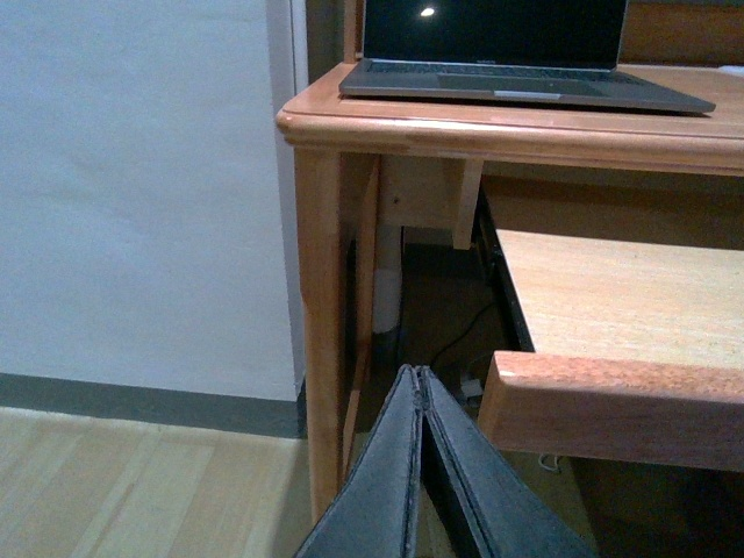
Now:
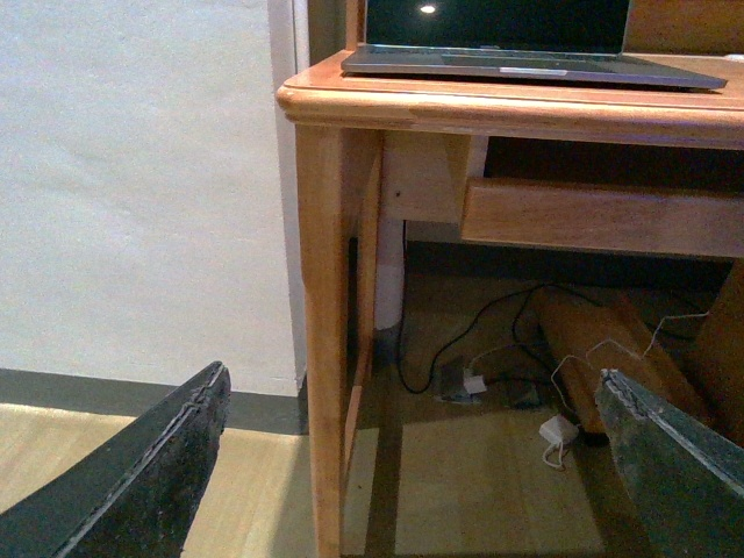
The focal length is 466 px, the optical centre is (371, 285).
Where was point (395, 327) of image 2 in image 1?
[393, 330]
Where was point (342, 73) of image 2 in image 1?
[340, 95]
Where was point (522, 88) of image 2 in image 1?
[516, 113]
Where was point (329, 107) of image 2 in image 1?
[327, 132]
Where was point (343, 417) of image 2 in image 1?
[341, 423]
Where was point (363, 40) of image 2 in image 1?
[361, 51]
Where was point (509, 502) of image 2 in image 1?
hidden
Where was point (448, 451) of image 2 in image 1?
hidden
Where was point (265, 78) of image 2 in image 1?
[264, 90]
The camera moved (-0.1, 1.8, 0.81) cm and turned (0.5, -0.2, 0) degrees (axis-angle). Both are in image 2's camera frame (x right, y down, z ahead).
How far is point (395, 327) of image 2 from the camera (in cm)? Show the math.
In image 1: (393, 330)
Lens distortion: small
Without the rotation = (393, 330) rotated by (-0.5, 0.2, 0) degrees = (395, 334)
Disparity in y = 334 - 327 = 7 px, too small to triangulate
Depth by eye ≈ 111.8 cm
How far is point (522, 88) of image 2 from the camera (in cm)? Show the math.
In image 1: (516, 113)
Lens distortion: small
Without the rotation = (516, 113) rotated by (-0.5, 0.2, 0) degrees = (517, 117)
Disparity in y = 117 - 88 = 29 px
Pixels from centre = 117 - 285 = -168 px
Depth = (focal length × move down - pixels from centre × move ahead) / disparity = (466 × 1.8 - (-168) × 0.81) / 29 = (838.8 - (-136.08)) / 29 = 974.88 / 29 = 33.6 cm
